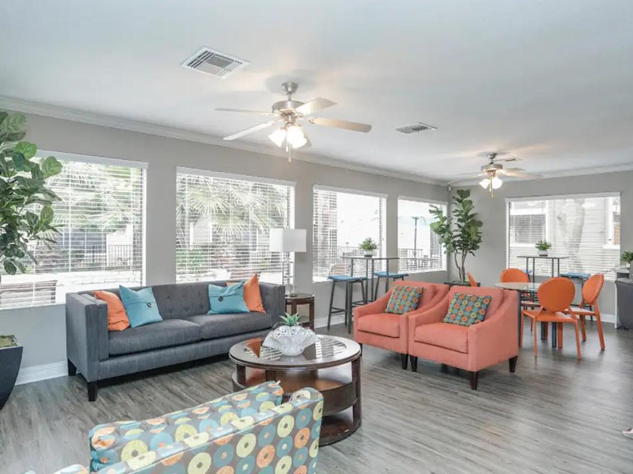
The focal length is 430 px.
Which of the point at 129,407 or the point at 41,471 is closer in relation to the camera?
the point at 41,471

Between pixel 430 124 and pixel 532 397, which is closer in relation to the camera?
pixel 532 397

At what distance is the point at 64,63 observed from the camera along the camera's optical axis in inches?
127

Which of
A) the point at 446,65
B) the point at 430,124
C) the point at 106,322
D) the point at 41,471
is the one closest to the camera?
the point at 41,471

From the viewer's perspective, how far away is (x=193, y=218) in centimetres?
540

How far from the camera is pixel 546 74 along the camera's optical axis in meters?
3.27

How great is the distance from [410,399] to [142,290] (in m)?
2.87

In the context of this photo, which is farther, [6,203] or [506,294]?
[506,294]

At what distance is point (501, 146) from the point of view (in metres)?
5.80

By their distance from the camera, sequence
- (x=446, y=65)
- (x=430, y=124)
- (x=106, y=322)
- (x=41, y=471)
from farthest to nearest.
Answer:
(x=430, y=124), (x=106, y=322), (x=446, y=65), (x=41, y=471)

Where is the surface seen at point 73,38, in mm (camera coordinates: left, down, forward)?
(1550, -1274, 2814)

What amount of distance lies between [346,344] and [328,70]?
215 centimetres

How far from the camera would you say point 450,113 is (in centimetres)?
431

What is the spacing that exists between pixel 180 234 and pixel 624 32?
4.63 meters

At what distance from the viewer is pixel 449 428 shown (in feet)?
10.0

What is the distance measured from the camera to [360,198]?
749 centimetres

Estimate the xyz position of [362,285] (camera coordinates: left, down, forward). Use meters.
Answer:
(-0.74, 0.79, 6.95)

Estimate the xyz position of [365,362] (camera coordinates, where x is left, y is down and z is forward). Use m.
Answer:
(-0.54, 1.38, 4.71)

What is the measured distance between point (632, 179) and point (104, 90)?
7794 millimetres

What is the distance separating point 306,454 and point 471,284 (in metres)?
5.55

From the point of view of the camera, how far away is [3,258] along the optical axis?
416 cm

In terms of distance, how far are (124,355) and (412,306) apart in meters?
2.91

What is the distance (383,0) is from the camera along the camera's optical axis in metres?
2.30
